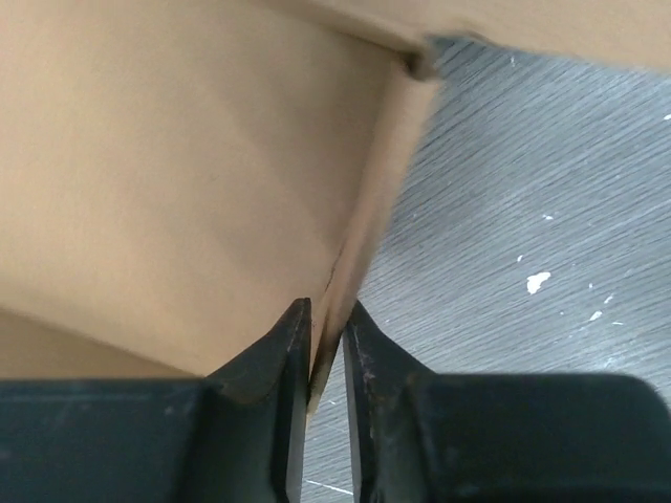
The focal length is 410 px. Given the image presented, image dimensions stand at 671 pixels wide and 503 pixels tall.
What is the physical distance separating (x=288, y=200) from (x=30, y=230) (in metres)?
0.130

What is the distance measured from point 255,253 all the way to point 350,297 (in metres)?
0.060

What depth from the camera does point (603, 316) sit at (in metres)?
0.163

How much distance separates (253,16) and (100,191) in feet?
0.328

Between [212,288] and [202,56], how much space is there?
0.321ft

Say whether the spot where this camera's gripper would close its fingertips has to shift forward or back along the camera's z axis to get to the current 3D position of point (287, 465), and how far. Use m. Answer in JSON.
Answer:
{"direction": "back", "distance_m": 0.077}

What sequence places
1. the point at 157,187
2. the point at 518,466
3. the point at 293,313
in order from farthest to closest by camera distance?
the point at 157,187, the point at 293,313, the point at 518,466

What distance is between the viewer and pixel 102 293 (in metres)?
0.204

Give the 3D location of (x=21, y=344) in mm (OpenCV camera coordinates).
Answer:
(-150, 43, 199)

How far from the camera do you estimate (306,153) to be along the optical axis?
15.3 centimetres

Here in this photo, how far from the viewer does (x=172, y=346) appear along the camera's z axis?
213 millimetres

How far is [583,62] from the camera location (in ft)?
0.408

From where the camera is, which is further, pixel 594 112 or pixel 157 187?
pixel 157 187

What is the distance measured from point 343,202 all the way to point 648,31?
0.347 ft

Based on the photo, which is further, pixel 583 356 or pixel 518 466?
pixel 583 356

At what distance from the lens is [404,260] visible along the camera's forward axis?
16.8 centimetres

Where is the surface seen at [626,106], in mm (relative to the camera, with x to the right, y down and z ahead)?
(93, -47, 128)

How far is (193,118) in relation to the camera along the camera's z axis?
15.5 cm

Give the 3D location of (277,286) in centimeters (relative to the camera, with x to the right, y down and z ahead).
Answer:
(-2.3, 1.3, 18.3)

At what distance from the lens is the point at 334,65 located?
13.7cm

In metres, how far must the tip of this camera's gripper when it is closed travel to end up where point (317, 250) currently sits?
0.030

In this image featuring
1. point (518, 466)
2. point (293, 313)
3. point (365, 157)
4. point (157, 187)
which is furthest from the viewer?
point (157, 187)

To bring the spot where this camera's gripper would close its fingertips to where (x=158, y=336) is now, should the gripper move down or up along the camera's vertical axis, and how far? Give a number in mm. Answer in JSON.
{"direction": "down", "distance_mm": 24}

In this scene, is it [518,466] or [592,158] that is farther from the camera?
[592,158]

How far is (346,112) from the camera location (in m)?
0.144

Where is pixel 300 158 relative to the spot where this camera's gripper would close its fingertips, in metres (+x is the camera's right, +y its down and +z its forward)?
(-0.009, -0.054, 0.005)
